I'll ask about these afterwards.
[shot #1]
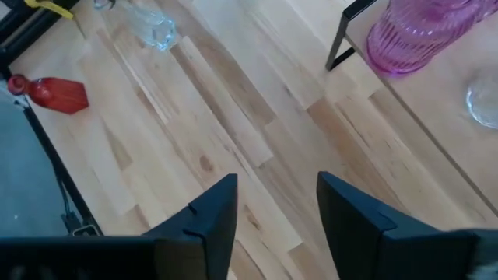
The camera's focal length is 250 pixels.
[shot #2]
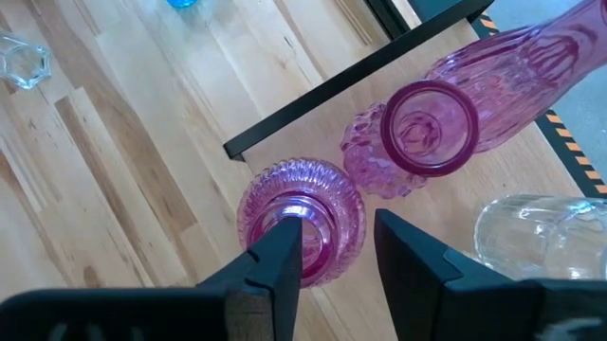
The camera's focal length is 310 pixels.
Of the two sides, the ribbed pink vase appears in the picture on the right.
